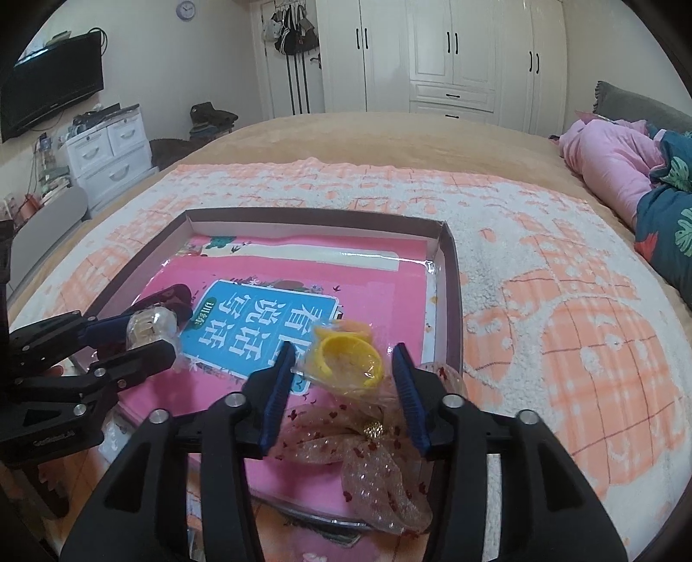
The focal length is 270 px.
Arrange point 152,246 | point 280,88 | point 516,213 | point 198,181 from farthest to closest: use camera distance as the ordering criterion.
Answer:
point 280,88
point 198,181
point 516,213
point 152,246

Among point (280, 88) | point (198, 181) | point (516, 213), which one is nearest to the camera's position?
point (516, 213)

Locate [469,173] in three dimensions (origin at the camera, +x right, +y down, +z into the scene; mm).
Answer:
(245, -216, 443)

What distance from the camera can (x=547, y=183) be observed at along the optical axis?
0.445 meters

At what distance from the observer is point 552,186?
431 mm

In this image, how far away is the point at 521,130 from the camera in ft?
5.797

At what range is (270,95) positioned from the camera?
8.415 feet

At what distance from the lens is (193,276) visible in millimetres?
245

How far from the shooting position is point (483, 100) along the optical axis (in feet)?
5.660

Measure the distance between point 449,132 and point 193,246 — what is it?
0.929 meters

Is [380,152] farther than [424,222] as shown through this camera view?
Yes

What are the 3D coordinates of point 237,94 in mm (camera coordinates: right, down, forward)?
(-1169, -2093, 2197)

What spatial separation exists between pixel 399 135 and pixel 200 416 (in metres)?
0.837

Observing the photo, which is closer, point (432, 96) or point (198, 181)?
point (198, 181)

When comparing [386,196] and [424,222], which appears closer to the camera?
[424,222]

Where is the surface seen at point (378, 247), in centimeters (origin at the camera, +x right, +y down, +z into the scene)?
(3.3, -3.4, 24.7)

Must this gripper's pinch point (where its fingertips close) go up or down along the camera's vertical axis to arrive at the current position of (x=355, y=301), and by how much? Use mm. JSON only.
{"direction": "up", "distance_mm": 23}

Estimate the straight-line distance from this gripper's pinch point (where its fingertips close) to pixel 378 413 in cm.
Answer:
3.3

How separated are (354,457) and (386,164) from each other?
0.482m

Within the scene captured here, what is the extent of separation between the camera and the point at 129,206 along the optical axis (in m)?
0.441

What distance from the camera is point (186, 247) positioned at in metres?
0.286

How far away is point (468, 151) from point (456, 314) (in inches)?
24.90

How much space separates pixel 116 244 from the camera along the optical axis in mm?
320

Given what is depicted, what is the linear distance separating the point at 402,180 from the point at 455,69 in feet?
7.554

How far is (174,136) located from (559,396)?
251.3 centimetres

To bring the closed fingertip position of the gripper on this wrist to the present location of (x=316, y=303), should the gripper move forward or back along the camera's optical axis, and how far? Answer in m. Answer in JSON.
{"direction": "forward", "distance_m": 0.076}

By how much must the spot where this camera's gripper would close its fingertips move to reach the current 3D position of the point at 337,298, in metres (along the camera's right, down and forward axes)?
(-0.005, -0.025, 0.081)
